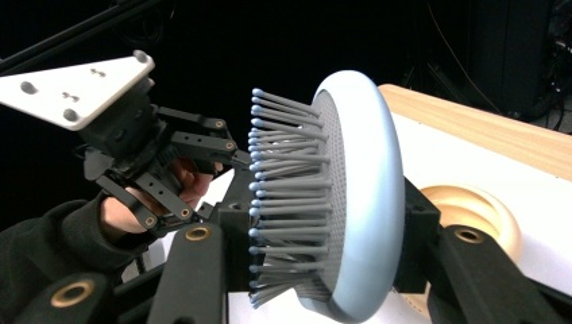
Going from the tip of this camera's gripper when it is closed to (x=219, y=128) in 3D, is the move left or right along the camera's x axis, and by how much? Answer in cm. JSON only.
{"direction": "left", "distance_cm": 6.1}

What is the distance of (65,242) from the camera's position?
281 millimetres

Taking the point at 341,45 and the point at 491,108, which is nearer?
the point at 341,45

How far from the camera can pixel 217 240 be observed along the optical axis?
0.068 metres

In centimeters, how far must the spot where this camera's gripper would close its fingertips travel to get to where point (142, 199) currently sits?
15.5

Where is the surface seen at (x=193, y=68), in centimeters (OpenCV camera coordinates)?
(-32.1, -32.7, 102.1)

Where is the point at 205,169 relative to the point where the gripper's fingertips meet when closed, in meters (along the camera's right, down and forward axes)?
(-0.078, 0.000, 0.143)

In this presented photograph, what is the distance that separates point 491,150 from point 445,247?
0.443 meters

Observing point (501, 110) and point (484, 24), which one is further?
point (501, 110)

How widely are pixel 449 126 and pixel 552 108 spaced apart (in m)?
1.177

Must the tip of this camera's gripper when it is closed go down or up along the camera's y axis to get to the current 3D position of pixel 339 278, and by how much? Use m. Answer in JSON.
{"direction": "down", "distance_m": 0.022}

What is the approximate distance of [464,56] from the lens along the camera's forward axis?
4.213 ft

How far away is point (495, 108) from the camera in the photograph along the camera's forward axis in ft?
4.330

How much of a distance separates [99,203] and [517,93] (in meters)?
1.528

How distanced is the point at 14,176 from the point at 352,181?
1.185m

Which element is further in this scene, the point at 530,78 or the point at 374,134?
the point at 530,78

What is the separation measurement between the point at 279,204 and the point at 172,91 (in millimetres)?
1051

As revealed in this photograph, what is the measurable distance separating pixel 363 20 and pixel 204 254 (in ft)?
4.436

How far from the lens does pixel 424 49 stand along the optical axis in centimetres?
132.6

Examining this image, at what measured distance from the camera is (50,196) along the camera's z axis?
96.4cm

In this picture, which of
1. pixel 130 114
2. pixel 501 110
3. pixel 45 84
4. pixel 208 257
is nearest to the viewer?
pixel 208 257

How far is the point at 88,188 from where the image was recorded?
100.8 cm

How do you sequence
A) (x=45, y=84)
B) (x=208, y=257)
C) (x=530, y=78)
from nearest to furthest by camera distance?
(x=208, y=257)
(x=45, y=84)
(x=530, y=78)

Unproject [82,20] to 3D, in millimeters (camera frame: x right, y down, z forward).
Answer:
(-573, -399, 823)

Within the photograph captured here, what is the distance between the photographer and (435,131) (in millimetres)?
466

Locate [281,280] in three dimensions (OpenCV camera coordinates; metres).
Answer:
(-0.001, 0.032, 0.079)

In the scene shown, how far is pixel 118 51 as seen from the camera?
2.951 feet
